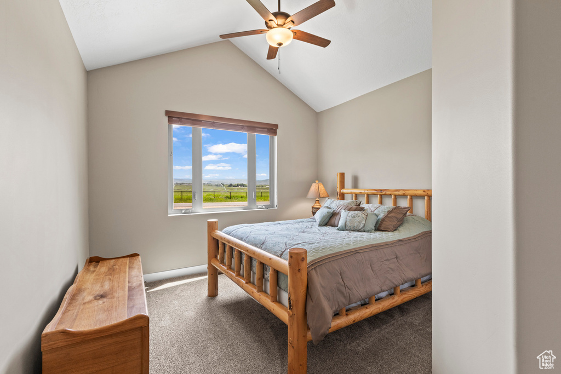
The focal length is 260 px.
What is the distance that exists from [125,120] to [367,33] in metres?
2.92

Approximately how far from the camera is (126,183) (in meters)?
3.07

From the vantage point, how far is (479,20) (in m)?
0.90

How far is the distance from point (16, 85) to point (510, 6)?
1.78 m

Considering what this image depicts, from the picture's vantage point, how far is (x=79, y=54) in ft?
7.91

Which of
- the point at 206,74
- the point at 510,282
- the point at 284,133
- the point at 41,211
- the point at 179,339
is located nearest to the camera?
the point at 510,282

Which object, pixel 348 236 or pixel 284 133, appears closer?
pixel 348 236

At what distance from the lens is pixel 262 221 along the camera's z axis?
399 cm

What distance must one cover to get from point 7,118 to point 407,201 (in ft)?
11.4

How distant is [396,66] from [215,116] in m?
2.40

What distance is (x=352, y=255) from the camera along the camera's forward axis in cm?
185

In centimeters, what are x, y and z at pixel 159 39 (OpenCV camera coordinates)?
(-130, -158, 278)

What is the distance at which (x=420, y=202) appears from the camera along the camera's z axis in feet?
10.2

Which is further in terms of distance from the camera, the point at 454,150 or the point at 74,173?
the point at 74,173

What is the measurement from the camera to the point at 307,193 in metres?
4.50

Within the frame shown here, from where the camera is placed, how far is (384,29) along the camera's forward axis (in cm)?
270

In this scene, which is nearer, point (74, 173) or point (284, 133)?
point (74, 173)

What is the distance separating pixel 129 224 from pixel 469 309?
10.8 feet

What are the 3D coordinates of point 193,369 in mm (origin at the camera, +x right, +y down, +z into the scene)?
(-563, 1179, 1668)

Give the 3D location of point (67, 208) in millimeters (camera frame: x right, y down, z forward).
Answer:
(-1525, 153, 1850)

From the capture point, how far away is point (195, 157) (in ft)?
11.7

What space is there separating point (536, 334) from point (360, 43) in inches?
119

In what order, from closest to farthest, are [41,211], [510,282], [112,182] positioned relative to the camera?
1. [510,282]
2. [41,211]
3. [112,182]
